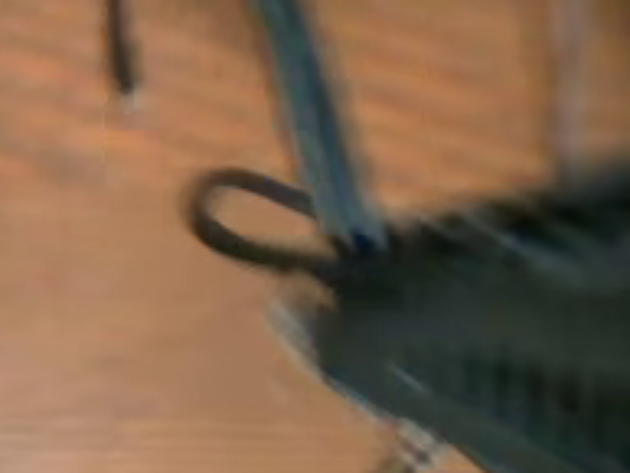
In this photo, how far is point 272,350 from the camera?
15.06 inches

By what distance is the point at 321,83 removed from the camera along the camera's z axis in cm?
39.4

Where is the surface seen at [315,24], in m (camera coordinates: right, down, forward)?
(0.000, -0.075, 0.392)

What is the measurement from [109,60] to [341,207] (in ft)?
0.326

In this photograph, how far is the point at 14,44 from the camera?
336 millimetres

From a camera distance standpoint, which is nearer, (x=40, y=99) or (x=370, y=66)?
(x=40, y=99)

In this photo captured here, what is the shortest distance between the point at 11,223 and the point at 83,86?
0.164ft

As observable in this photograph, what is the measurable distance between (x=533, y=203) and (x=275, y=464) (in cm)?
25.3

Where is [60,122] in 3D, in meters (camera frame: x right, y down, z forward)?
(-0.081, -0.035, 0.343)

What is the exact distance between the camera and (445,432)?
0.156 m

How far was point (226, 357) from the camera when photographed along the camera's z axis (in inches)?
14.69

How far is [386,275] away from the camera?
152 millimetres

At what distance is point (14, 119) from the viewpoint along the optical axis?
0.336m

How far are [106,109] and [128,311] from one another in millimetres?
66

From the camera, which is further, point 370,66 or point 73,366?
point 370,66

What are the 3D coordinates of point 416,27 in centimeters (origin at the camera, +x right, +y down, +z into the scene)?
(3.9, -7.9, 41.6)

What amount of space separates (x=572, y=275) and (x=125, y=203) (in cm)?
23.7

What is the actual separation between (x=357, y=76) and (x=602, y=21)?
0.131 m

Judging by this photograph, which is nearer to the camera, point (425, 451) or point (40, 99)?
point (40, 99)

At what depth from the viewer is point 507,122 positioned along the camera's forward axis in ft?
1.444

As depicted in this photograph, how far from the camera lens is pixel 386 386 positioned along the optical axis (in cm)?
15.6
